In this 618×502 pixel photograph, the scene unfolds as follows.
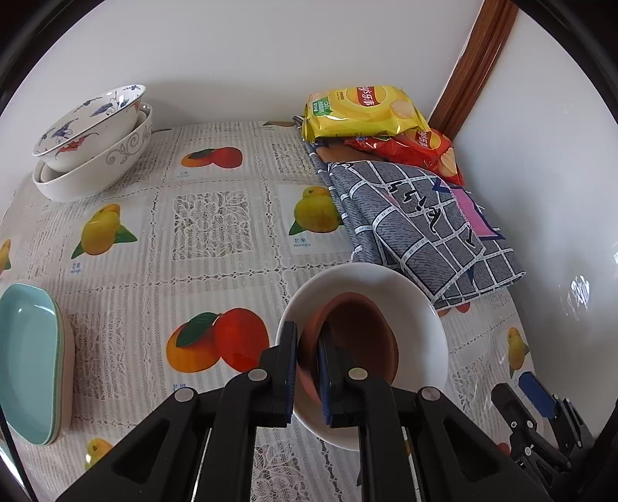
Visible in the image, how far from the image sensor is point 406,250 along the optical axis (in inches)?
7.35

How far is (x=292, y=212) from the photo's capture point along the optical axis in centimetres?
25.1

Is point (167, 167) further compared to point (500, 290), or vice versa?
point (500, 290)

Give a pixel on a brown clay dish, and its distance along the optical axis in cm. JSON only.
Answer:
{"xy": [359, 344], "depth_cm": 13.7}

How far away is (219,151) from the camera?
28.6 centimetres

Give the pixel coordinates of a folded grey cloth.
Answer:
(417, 228)

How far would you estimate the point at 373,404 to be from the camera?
0.06 m

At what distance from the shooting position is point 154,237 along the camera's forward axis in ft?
0.66

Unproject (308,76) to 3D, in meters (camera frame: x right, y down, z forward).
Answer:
(0.005, -0.336, 0.314)

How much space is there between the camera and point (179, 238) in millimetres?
207

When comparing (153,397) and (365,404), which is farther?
(153,397)

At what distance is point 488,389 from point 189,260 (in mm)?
355

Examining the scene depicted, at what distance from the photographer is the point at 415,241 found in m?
0.19

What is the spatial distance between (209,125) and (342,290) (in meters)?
0.36

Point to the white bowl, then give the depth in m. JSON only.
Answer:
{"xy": [421, 305], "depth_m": 0.161}

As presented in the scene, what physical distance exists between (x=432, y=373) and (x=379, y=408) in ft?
0.36

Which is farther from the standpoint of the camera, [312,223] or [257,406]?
[312,223]

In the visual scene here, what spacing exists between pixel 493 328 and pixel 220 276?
1.092ft

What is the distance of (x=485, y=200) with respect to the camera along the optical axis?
401mm

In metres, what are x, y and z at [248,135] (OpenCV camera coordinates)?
(-0.088, -0.206, 0.320)
